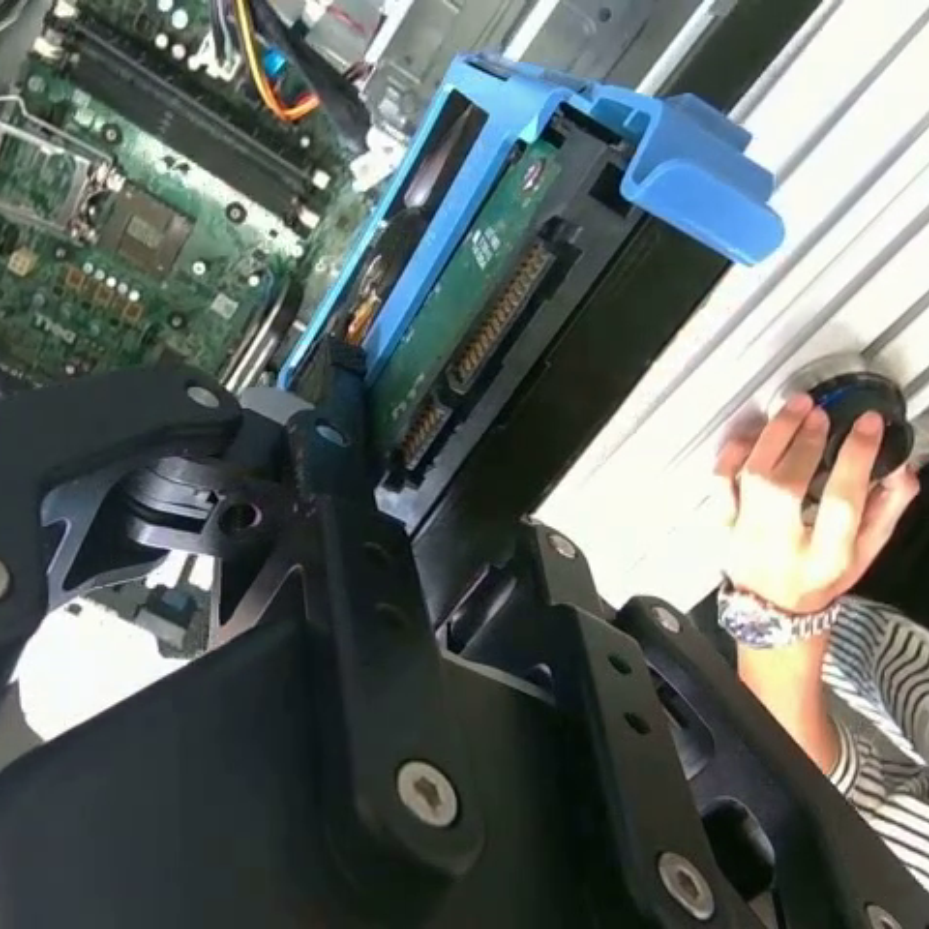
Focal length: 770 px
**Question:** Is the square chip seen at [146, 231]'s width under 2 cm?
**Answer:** No

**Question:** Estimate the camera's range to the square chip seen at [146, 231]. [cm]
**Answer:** About 42.6 cm from the camera.

